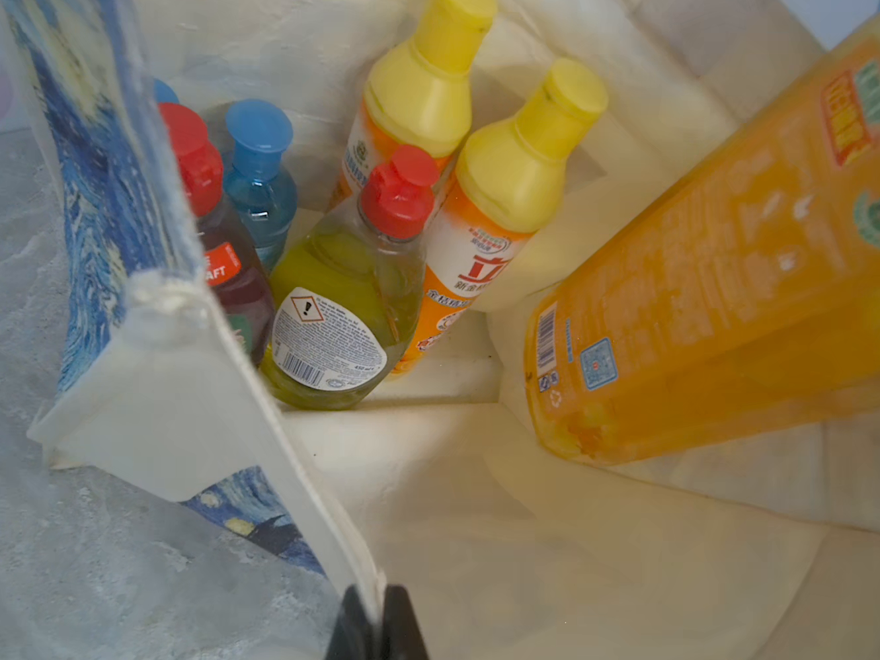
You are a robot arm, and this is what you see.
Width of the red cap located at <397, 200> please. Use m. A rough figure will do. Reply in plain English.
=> Just about 0.03 metres.
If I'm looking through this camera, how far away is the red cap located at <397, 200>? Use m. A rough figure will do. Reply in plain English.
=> Its depth is about 0.18 metres.
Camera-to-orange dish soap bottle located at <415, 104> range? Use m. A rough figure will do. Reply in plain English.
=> Estimated at 0.20 metres.
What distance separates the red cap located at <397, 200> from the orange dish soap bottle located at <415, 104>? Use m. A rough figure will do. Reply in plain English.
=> I'd say 0.05 metres.
